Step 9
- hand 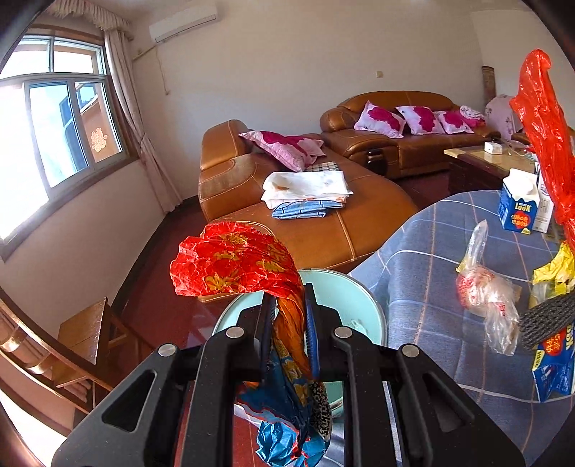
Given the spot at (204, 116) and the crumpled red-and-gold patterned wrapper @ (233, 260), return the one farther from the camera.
spot at (204, 116)
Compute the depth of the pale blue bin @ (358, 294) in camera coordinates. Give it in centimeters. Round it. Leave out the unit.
28
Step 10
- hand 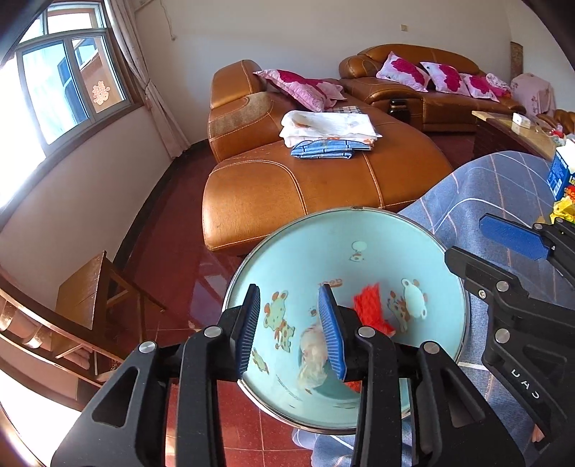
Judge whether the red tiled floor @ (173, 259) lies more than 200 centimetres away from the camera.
no
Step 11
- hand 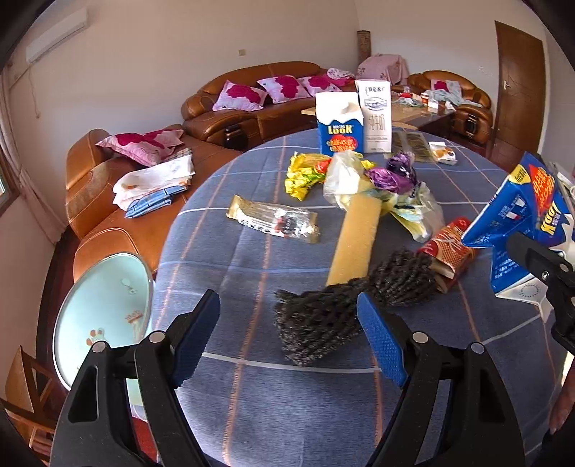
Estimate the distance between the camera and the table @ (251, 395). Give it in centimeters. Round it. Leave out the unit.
11
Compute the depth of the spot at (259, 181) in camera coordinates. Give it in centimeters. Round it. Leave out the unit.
32
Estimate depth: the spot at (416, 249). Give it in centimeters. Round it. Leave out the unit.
19
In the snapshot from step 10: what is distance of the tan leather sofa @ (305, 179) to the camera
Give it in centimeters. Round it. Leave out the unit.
72
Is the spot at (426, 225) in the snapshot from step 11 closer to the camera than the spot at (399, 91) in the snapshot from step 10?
yes
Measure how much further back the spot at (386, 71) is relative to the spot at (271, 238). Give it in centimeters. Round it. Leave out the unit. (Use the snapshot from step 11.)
230
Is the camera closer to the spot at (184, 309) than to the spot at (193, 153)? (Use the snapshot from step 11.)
yes
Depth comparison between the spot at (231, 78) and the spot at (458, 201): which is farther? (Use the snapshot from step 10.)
spot at (231, 78)
